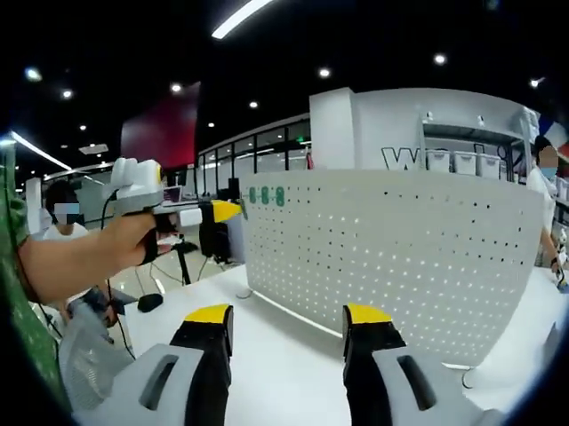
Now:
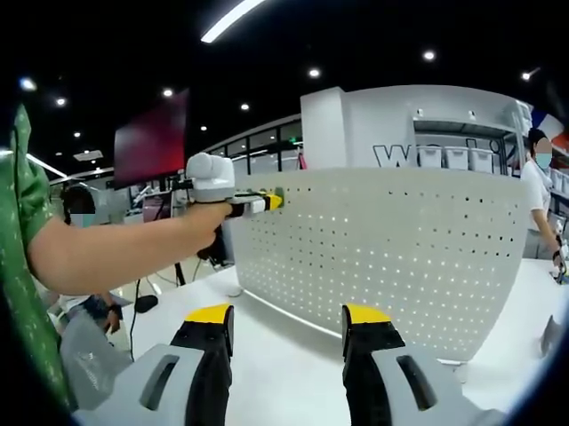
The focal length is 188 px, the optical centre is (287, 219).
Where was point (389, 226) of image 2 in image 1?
[399, 229]
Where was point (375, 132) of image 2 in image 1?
[384, 134]
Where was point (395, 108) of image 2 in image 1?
[403, 111]
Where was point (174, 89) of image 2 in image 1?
[182, 84]
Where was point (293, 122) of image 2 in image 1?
[302, 121]
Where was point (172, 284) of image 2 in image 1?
[177, 283]
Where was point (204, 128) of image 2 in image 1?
[211, 124]
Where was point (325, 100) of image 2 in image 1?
[335, 101]
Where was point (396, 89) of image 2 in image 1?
[405, 91]
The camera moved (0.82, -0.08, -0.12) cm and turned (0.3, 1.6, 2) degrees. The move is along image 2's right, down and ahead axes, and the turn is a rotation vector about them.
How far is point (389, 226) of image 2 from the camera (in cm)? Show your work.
Same point in image 1: (399, 229)
Lens distortion: too large to triangulate
Depth ≈ 26.8 cm
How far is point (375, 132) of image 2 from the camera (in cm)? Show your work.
Same point in image 1: (384, 134)
Lens distortion: too large to triangulate
Depth ≈ 231.4 cm
